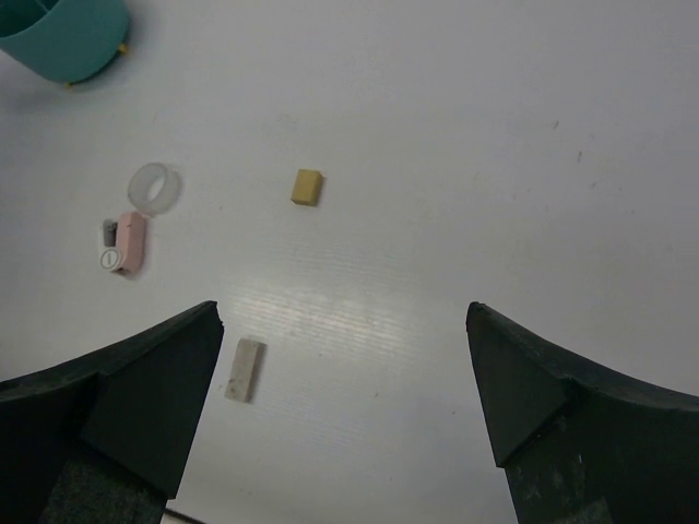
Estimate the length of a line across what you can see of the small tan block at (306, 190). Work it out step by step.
Real size ≈ 3.5 cm
Opposite edges: (303, 204), (311, 170)
Apparent size = √((311 − 303)² + (204 − 170)²) = 35 px
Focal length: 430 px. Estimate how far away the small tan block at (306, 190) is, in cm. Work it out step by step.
Distance = focal length × real size ÷ apparent size = 430 × 3.5 ÷ 35 = 43.0 cm
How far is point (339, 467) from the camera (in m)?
0.342
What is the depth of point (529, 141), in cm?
37.7
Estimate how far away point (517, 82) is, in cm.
39.6
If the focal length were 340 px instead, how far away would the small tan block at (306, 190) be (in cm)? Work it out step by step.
Distance = focal length × real size ÷ apparent size = 340 × 3.5 ÷ 35 = 34.0 cm
